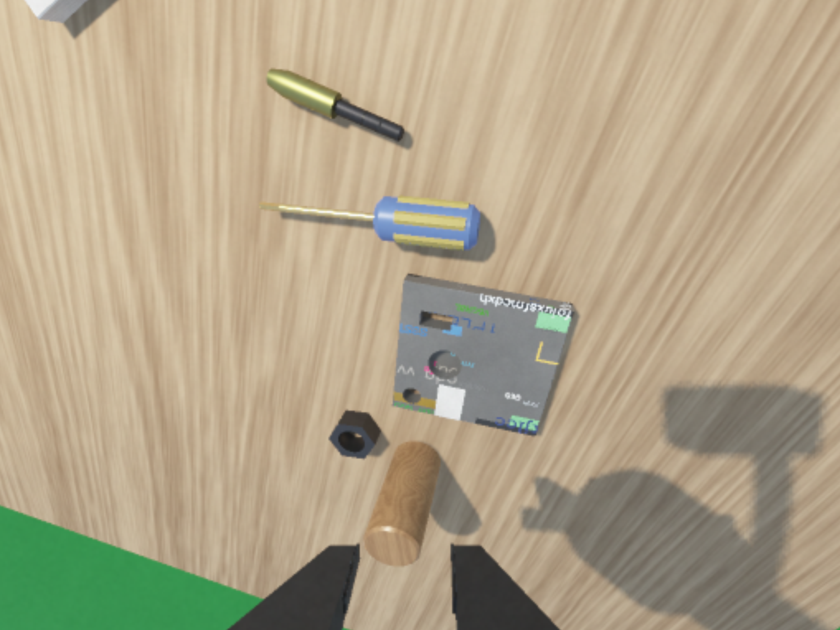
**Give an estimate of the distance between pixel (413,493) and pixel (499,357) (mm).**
89

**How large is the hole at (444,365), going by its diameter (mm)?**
18

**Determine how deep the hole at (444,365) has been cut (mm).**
7

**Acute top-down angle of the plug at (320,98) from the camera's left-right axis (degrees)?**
20

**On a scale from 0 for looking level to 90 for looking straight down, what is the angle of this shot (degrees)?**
61

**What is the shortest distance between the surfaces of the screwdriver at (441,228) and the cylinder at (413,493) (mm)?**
128

